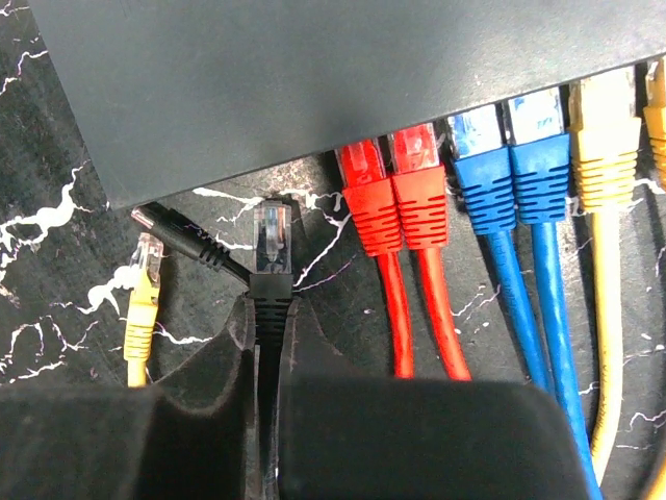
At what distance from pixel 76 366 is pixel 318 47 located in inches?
6.17

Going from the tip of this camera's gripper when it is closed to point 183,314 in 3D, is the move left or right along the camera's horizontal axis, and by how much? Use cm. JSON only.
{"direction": "left", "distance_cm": 3.6}

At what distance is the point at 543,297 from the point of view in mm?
127

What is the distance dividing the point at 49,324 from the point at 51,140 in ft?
0.243

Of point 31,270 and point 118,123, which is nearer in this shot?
point 118,123

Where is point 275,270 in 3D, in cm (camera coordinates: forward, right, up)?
(13.3, -1.7, -0.6)

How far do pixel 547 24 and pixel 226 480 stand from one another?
0.346 ft

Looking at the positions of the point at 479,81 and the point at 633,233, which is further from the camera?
the point at 633,233

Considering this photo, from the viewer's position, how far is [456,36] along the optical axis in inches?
3.95

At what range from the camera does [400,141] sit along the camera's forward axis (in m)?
0.117

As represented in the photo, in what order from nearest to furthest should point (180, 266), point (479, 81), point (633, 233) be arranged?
point (479, 81) → point (633, 233) → point (180, 266)

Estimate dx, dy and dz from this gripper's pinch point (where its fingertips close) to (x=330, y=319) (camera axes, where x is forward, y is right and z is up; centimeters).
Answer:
(0.6, 1.8, -0.4)

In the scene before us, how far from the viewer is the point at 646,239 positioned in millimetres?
134

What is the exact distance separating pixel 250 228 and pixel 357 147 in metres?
0.049

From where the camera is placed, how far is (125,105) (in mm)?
114

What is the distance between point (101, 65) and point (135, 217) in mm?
49

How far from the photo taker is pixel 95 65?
0.365 ft

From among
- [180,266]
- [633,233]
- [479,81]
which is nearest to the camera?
[479,81]

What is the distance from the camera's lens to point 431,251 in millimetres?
127

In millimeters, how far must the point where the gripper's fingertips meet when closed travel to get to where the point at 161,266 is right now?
45

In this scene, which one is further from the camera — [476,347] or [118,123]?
[476,347]

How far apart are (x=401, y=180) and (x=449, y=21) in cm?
3.8

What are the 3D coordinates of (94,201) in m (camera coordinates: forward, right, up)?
(0.152, -0.084, 0.017)

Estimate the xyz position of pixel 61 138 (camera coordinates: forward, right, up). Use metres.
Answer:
(0.146, -0.092, 0.038)

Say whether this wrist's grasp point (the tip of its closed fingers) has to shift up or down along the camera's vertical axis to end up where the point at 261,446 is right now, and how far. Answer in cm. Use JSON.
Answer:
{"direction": "down", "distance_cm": 2.3}

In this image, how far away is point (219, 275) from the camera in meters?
0.155

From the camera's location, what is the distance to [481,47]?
0.100 m
